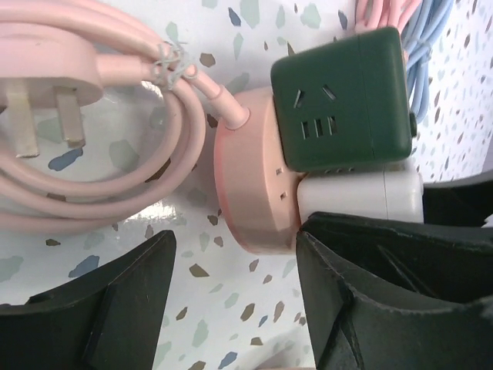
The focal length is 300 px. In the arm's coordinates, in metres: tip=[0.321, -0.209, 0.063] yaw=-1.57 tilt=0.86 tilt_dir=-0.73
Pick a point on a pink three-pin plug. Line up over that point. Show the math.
Pink three-pin plug: pixel (46, 85)
Spot straight below the gripper: (229, 234)
Error right in the picture ≈ -0.069 m
Error up in the picture ≈ 0.067 m
Picture right, in the arm's axes = (cos(yaw), sin(yaw)) = (cos(-1.57), sin(-1.57)) = (0.001, -1.000)
Picture up, in the arm's axes = (-sin(yaw), cos(yaw)) = (1.000, 0.001)
Move = error right * picture right + error up * picture up = -0.069 * (0.001, -1.000) + 0.067 * (1.000, 0.001) = (0.067, 0.069) m
Goal = tip + move = (0.321, -0.209) + (0.067, 0.069) = (0.388, -0.140) m
Distance to move = sqrt(0.067^2 + 0.069^2) = 0.096 m
Lined up already (within 0.02 m)? 0.096 >= 0.02, so no
